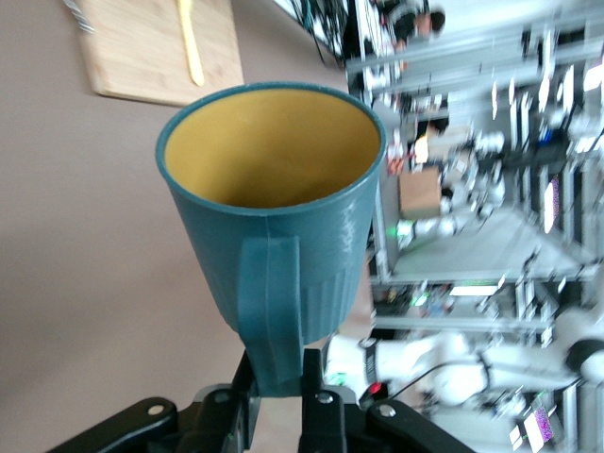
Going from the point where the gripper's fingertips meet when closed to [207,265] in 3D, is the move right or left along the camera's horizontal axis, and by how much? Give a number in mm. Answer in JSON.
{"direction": "left", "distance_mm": 21}

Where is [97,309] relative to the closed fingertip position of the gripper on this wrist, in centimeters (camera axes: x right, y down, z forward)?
(-21.2, 2.2, 22.4)

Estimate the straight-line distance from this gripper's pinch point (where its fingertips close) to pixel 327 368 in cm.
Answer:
94.5

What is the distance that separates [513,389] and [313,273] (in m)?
1.059

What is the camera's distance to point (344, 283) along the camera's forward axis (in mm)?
121

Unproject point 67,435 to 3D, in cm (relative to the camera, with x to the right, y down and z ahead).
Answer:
(-22.8, 19.7, 34.9)

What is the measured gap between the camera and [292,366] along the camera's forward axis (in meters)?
0.113

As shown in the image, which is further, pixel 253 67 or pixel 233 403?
pixel 253 67

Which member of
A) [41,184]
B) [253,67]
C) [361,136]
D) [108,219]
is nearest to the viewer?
[361,136]

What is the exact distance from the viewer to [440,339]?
1.036 metres

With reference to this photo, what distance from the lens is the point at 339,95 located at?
5.03 inches

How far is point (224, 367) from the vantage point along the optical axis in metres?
0.598

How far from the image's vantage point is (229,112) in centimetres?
13.4

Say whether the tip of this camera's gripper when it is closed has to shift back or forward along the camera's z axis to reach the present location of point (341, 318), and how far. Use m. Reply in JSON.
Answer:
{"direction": "back", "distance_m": 0.027}

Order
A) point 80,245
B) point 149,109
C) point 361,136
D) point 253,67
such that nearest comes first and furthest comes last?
point 361,136 → point 80,245 → point 149,109 → point 253,67

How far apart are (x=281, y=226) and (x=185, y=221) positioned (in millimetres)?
34

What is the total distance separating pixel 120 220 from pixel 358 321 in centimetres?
119.3

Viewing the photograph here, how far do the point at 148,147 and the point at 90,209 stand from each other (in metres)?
0.123

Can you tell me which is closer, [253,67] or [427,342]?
[253,67]

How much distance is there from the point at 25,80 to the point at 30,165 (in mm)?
79

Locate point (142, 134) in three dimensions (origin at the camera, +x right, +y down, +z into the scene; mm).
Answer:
(-208, -123, 466)

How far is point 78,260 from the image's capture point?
373 mm

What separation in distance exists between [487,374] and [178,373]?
0.785 metres

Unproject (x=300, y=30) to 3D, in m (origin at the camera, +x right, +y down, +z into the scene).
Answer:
(-0.013, -0.598, 1.087)

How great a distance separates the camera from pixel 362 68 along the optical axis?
157.2cm

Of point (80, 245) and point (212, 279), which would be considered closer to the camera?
point (212, 279)

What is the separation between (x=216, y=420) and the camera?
0.105 m
